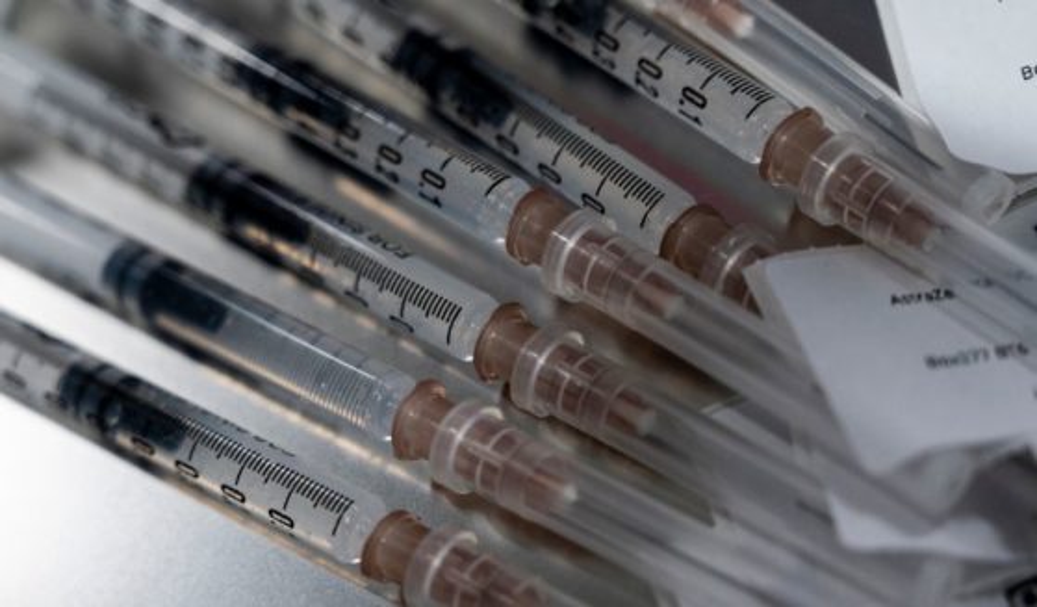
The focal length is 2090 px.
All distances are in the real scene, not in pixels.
how far between the spot at pixel (960, 275) and the spot at pixel (399, 49)
No need to be exact.
As the crow flies, the spot at pixel (960, 275) to the spot at pixel (399, 49) is 7 centimeters.
how far between the spot at pixel (171, 262) and the syringe tip at (846, 182)
No need to be exact.
As the crow flies, the spot at pixel (171, 262) to the syringe tip at (846, 182) is 8 centimeters.
I'd like the distance from the camera to the spot at pixel (1015, 344). No need to be exact.
The camera is separated from the spot at pixel (1015, 344) by 21 centimeters.
Could you check if the syringe tip at (846, 182) is closer to the camera than 10 centimeters?
nope
Depth of the spot at pixel (960, 275) from the viewer? No need to be exact.
The spot at pixel (960, 275) lies at roughly 22 centimeters from the camera.
Say the depth of the spot at pixel (171, 262). No need to be exact.
Seen from the camera, the spot at pixel (171, 262) lies at a depth of 23 centimeters.
